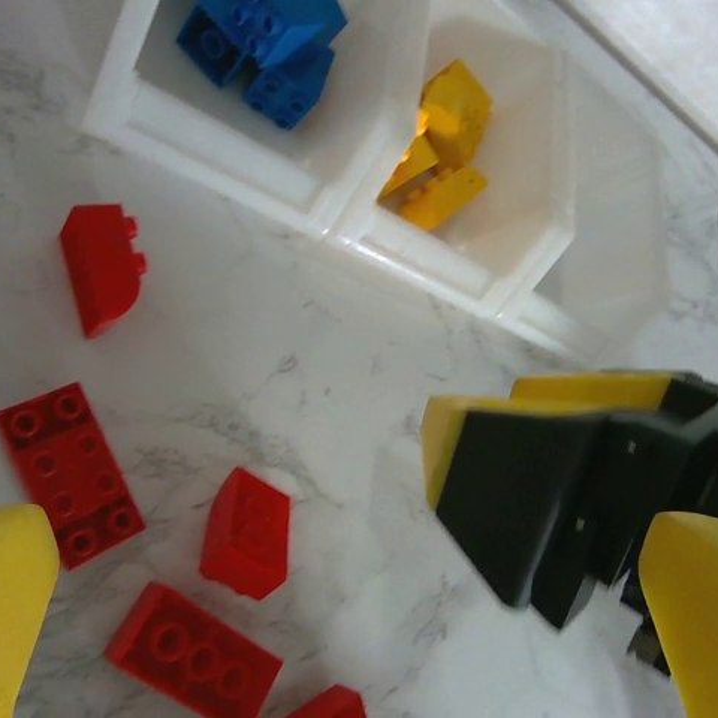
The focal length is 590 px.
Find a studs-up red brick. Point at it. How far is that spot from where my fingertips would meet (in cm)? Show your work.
Where the fingertips would meet: at (348, 539), depth ≈ 9.5 cm
Studs-up red brick: at (53, 437), depth ≈ 21.5 cm
Forward = object depth - fingertip depth = 21.5 - 9.5 = 12.0 cm
Right of the fingertips ≈ -10.8 cm
Down from the fingertips ≈ 0.0 cm
Straight-line distance = √(forward² + right² + down²) = √(12.0² + (-10.8)² + 0.0²) = 16.1 cm
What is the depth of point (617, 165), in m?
0.441
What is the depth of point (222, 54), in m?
0.296
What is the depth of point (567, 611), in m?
0.154
